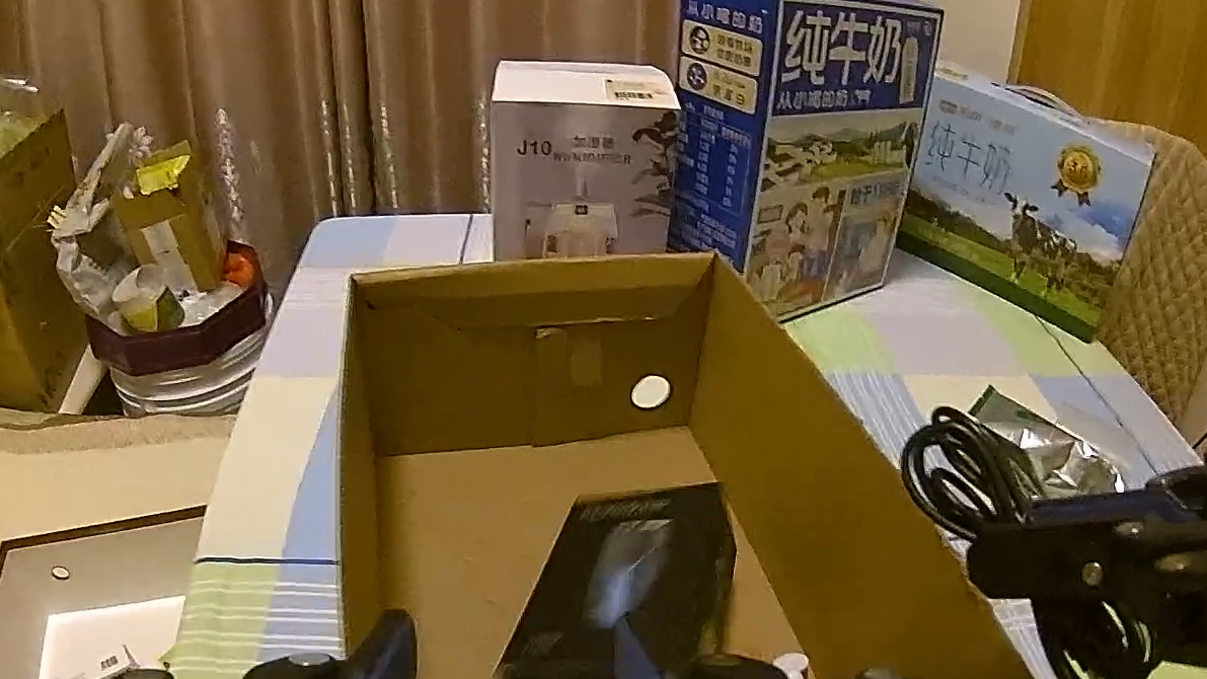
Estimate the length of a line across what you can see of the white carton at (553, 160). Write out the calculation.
Real span ≈ 13.5 cm
Endpoints: (488, 160), (675, 160)
Apparent span = 675 − 488 = 187 px
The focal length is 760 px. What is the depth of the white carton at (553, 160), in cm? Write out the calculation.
Distance = focal length × real span / apparent span = 760 × 13.5 / 187 = 54.9 cm
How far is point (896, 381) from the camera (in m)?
0.55
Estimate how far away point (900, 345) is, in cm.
59.1
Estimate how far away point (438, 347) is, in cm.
42.7
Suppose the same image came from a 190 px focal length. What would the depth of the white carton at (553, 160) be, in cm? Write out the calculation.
Distance = focal length × real span / apparent span = 190 × 13.5 / 187 = 13.7 cm
